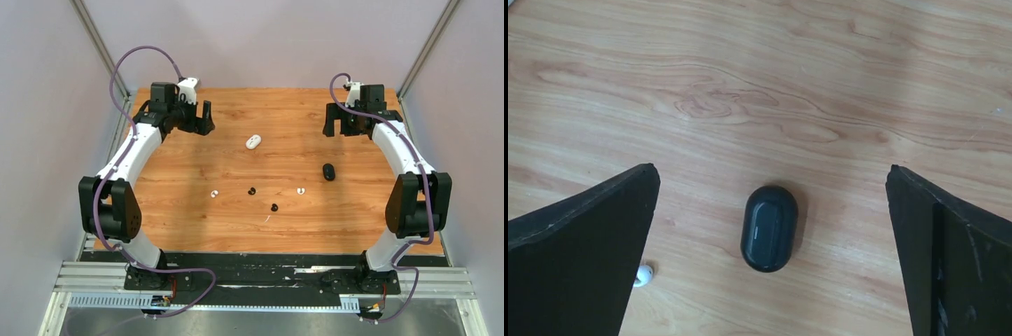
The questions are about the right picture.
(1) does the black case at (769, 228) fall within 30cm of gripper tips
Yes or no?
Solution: Yes
